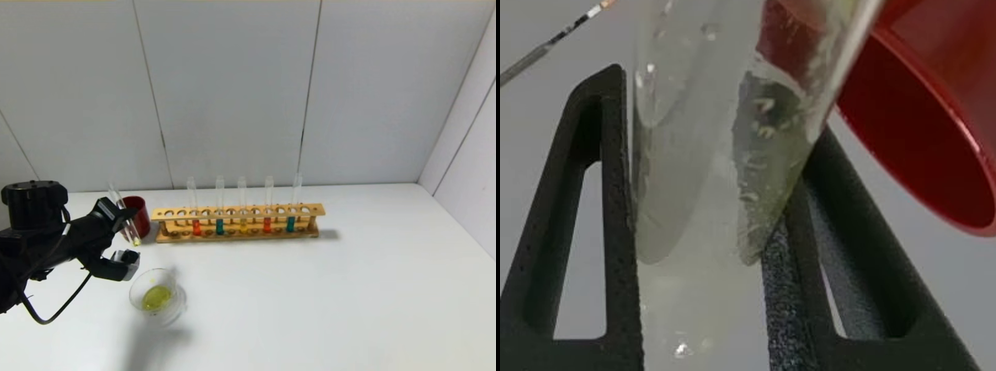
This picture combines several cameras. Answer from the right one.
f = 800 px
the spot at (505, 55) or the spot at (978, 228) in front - the spot at (978, 228)
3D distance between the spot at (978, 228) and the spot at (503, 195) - 24.5 cm
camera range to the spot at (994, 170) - 20.0 cm
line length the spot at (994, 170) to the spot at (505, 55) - 25.6 cm
